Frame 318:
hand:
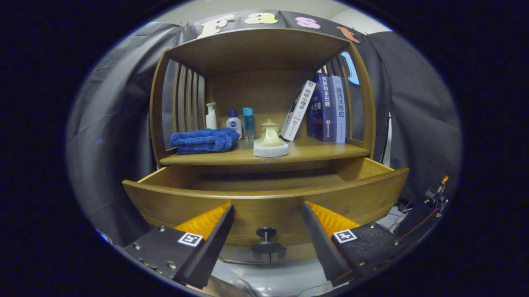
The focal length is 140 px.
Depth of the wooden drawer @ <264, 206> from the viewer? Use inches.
5.5 inches

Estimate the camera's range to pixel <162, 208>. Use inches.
5.6 inches

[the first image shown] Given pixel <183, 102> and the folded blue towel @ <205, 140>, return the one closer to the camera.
The folded blue towel @ <205, 140>

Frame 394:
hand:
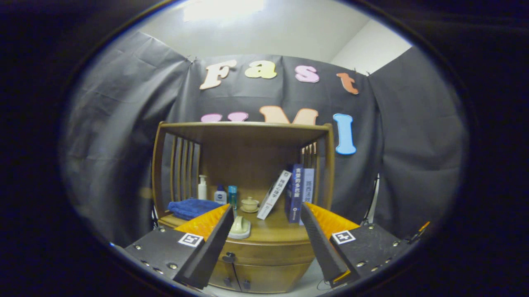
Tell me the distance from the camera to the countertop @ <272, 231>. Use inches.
14.9 inches

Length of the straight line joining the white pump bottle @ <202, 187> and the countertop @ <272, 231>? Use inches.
15.4 inches

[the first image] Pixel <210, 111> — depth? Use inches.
19.2 inches

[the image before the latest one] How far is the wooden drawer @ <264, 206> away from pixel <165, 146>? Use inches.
12.6 inches

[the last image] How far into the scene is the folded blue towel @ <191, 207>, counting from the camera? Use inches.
15.2 inches

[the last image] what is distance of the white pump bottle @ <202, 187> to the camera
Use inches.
22.3 inches

